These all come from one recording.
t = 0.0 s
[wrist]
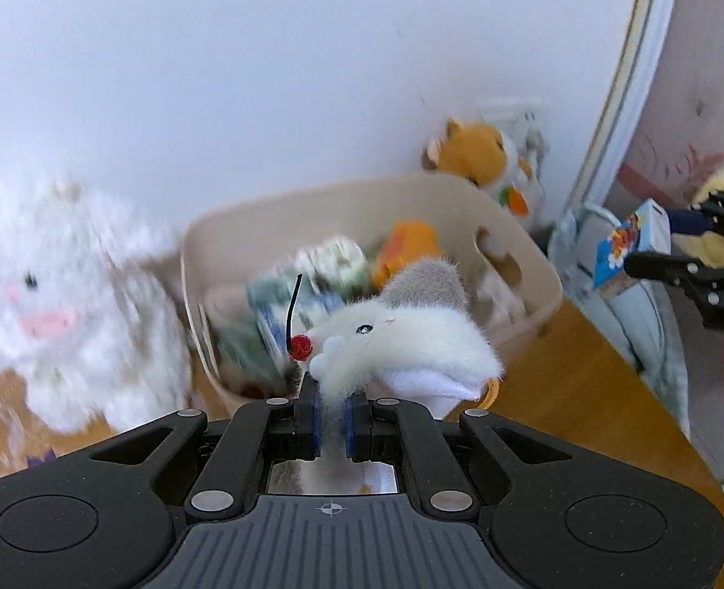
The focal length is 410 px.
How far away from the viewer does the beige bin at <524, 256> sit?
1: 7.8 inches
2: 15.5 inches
2
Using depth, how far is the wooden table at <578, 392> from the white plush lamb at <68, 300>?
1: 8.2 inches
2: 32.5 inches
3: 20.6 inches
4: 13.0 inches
3
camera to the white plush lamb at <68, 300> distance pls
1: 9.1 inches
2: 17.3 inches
1
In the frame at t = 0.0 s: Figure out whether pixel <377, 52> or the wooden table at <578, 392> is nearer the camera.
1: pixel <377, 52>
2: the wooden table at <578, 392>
1
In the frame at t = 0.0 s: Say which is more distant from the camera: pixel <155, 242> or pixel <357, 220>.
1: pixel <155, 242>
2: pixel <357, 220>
2
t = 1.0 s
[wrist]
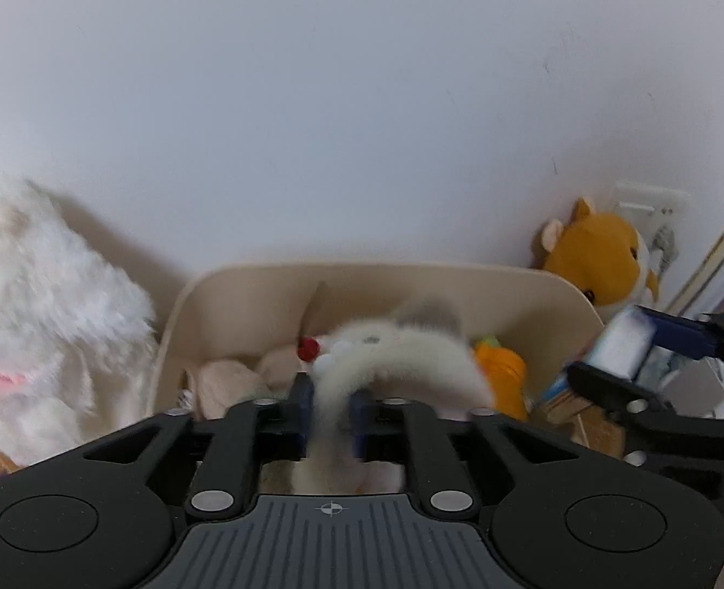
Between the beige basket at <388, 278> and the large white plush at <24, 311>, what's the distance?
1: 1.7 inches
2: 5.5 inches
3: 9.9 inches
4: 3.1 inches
3
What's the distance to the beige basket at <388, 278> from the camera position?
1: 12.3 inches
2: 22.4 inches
1
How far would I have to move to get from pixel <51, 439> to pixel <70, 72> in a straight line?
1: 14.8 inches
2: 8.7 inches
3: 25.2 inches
2
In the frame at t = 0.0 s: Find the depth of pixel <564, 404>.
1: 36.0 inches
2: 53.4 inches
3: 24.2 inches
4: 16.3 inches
4
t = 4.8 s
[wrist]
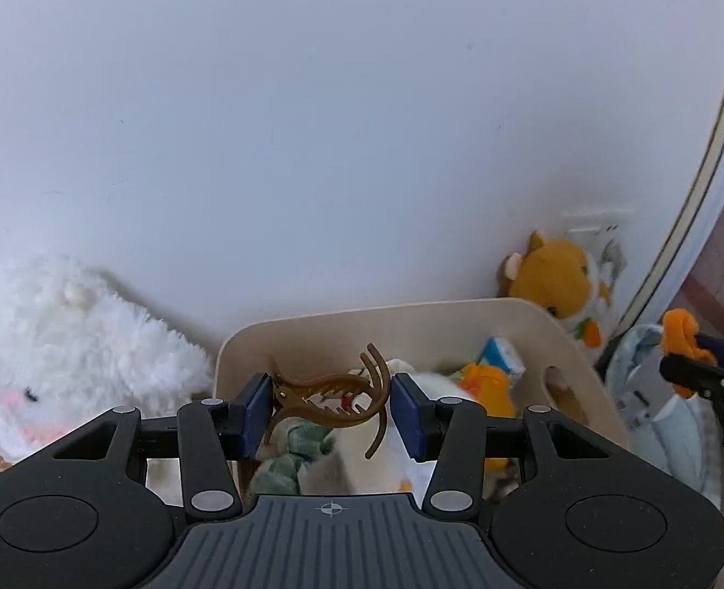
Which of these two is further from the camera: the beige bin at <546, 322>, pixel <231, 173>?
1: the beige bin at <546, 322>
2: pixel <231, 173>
1
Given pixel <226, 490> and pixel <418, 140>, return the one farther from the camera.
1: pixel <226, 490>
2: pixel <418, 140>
2
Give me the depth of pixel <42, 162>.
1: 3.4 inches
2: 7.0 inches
2
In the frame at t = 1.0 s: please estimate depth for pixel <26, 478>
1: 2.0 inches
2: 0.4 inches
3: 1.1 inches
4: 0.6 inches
1
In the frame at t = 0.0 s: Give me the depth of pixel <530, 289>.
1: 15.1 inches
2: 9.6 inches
1
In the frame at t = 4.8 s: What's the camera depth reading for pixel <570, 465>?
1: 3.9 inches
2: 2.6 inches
2
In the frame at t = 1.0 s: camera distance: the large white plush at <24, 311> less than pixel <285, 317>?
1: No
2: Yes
2
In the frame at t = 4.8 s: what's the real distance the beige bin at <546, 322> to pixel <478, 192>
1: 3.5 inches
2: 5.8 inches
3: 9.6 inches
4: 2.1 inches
2
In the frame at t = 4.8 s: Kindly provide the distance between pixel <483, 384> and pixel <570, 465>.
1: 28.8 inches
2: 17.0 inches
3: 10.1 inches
3
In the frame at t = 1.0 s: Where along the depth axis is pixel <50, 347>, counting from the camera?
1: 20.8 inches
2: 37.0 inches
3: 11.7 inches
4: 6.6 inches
4
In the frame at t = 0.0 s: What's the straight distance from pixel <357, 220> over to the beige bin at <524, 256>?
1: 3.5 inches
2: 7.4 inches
2
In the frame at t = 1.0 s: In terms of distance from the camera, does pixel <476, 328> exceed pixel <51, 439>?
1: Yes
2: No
1
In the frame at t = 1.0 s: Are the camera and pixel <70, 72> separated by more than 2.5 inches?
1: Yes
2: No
1
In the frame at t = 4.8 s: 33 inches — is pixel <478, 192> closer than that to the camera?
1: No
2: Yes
2
